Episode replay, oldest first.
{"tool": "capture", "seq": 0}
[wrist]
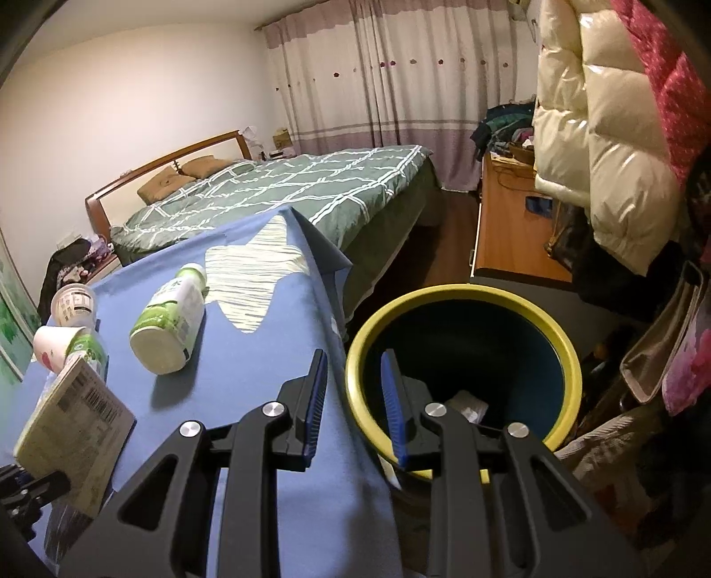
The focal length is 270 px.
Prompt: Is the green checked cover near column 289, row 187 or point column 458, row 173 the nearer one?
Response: the green checked cover near column 289, row 187

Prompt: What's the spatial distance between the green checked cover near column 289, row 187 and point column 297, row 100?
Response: about 7.5 ft

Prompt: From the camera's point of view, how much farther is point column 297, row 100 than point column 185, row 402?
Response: about 8.4 ft

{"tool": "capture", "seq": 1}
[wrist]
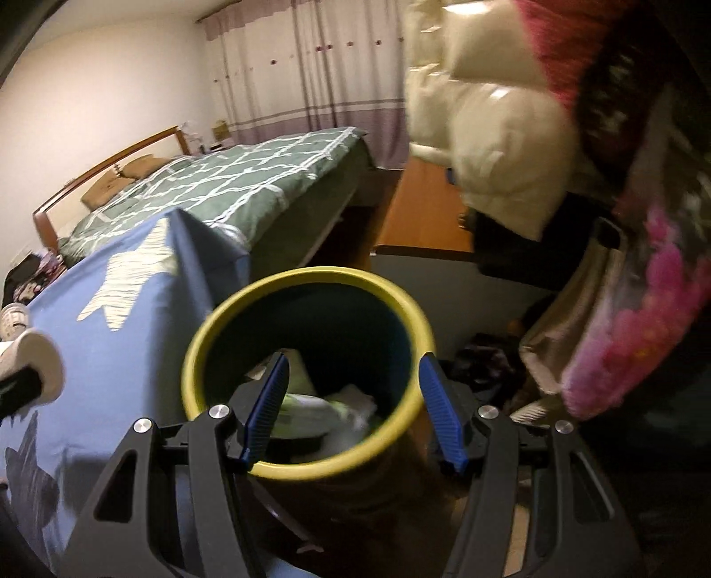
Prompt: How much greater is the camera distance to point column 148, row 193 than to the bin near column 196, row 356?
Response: about 4.3 ft

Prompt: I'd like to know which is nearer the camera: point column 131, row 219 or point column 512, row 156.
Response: point column 512, row 156

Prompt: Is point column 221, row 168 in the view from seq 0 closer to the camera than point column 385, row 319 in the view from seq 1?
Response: no

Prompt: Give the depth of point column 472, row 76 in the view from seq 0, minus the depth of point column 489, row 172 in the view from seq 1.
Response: 5.5 ft

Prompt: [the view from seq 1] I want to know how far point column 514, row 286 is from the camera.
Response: about 1.7 ft

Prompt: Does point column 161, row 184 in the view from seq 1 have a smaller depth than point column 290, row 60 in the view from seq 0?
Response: yes

